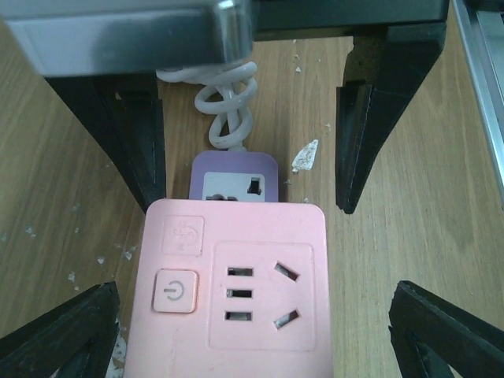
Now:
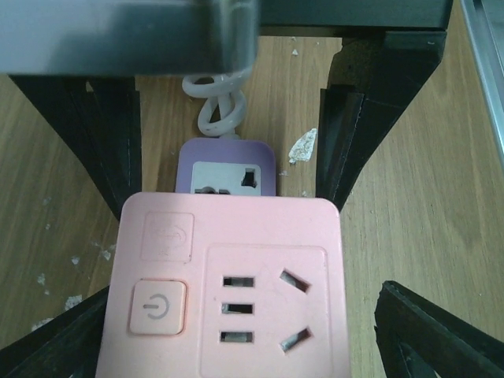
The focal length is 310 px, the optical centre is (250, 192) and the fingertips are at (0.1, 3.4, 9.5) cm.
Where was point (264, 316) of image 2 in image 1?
[261, 299]
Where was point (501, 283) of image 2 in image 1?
[492, 283]
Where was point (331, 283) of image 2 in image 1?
[317, 273]
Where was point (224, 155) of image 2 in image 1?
[232, 166]
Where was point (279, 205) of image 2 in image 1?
[275, 209]
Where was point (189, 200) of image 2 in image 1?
[200, 205]
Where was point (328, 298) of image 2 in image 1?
[314, 285]
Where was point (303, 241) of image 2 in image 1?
[294, 239]
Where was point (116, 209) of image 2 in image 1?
[144, 206]
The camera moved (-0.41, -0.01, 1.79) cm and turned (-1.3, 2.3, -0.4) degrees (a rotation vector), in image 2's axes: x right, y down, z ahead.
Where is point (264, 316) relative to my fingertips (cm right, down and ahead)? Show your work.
In image 1: (261, 299)
Lens distortion: small
Corrected for the turn = (261, 299) rotated by (1.3, -2.3, 0.4) degrees = (248, 291)
Shift in y = 291 - 316 = -25 px
Pixels from centre = 291 - 192 = 99 px
Depth = (focal length * move down - pixels from centre * move ahead) / shift = (310 * (-0.01) - 99 * 1.79) / (-25) = (-3.1 - 177.21) / (-25) = -180.31 / (-25) = 7.2 cm
Right of the camera = (x - centre x) * depth / focal length = (264 - 250) * 7.2 / 310 = 0.3 cm
Down from the camera = (y - centre y) * depth / focal length = (316 - 192) * 7.2 / 310 = 2.9 cm
From the fingertips = (right, down, depth) - fingertips = (0.3, 2.9, 7.2) - (0.1, 3.4, 9.5) = (0.2, -0.5, -2.3) cm
Would the fingertips close on that exact spot? maybe
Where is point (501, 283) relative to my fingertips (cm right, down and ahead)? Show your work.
In image 1: (492, 283)
Lens distortion: small
Corrected for the turn = (492, 283) rotated by (1.3, -2.3, 0.4) degrees = (471, 274)
Shift in x = 471 - 501 = -30 px
Pixels from centre = 471 - 250 = 221 px
Depth = (focal length * move right - pixels from centre * move ahead) / shift = (310 * (-0.41) - 221 * 1.79) / (-30) = (-127.1 - 395.59) / (-30) = -522.69 / (-30) = 17.4 cm
Right of the camera ≈ 14.3 cm
Down from the camera ≈ 5.2 cm
From the fingertips = (right, down, depth) - fingertips = (14.3, 5.2, 17.4) - (0.1, 3.4, 9.5) = (14.2, 1.8, 7.9) cm
Would the fingertips close on that exact spot? no
